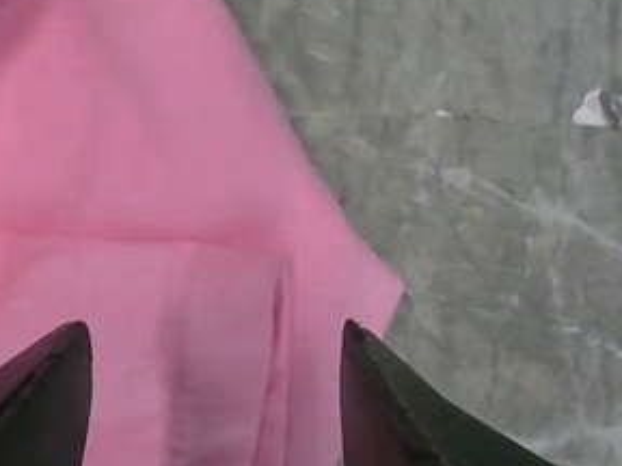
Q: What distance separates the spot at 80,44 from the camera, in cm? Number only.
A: 18.5
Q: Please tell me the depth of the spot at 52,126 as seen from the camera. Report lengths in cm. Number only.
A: 18.8
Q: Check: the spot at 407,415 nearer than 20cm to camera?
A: Yes
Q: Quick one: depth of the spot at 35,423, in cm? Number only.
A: 10.7
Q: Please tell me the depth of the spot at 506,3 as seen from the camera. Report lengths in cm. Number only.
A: 20.5
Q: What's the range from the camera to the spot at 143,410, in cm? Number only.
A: 19.0
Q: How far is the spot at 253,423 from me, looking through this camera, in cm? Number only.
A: 19.6
